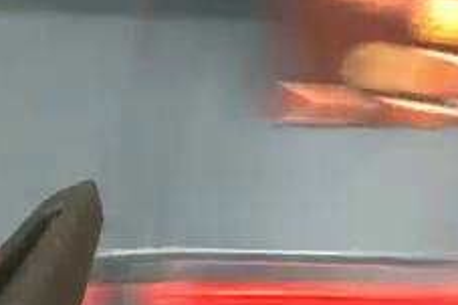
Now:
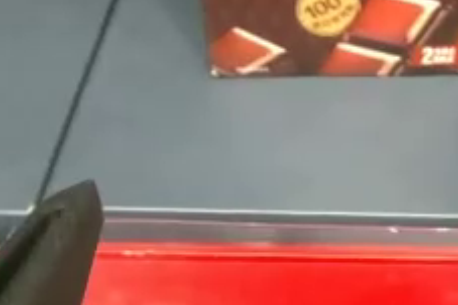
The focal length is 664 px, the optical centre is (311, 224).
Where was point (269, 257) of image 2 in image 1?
[356, 297]
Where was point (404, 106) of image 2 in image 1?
out of view
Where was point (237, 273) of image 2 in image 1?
out of view
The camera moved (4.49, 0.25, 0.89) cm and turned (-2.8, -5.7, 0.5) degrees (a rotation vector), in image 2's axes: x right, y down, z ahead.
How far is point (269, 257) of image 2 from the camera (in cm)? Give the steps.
Match in image 1: (356, 297)
Lens distortion: small
Without the rotation = (356, 297) rotated by (2.8, 5.7, -0.5) degrees = (423, 264)
Parallax in x = 423 - 269 = 154 px
Pixels from centre = 423 - 311 = 112 px
Depth = (focal length * move right - pixels from centre * move ahead) / parallax = (664 * 4.49 - 112 * 0.89) / 154 = (2981.36 - 99.68) / 154 = 2881.68 / 154 = 18.7 cm
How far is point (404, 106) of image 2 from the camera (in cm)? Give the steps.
Match in image 1: out of view, so can't triangulate
Depth by eye ~ 22.2 cm
